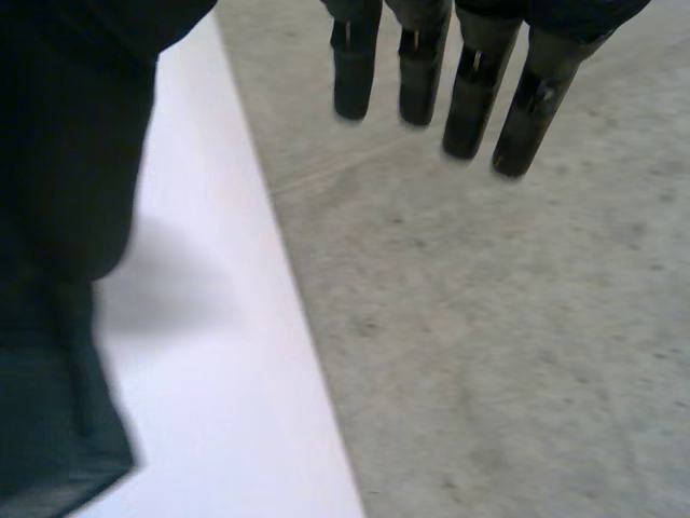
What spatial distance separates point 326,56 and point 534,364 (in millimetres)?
477

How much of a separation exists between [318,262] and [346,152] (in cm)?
15.0

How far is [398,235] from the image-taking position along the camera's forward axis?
0.534 metres

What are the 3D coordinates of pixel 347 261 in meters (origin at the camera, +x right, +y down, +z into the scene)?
(0.008, 0.008, 0.544)

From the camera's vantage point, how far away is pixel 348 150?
22.09 inches

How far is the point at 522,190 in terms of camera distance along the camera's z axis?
508 millimetres

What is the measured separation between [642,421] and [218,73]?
2.131 ft

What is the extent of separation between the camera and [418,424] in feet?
1.646

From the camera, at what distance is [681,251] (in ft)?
1.521

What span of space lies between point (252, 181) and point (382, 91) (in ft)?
0.685

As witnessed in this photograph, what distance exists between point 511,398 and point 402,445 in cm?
13.8

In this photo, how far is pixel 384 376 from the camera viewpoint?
1.696ft

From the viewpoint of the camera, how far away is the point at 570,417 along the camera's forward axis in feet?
1.535

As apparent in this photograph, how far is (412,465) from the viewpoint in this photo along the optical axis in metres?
0.498

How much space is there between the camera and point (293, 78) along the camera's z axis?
0.591 m

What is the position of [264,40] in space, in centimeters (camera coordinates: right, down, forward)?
(-11.0, -31.0, 60.9)

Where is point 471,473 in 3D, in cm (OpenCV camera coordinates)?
(14.9, 24.9, 48.3)

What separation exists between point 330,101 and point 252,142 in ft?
0.395
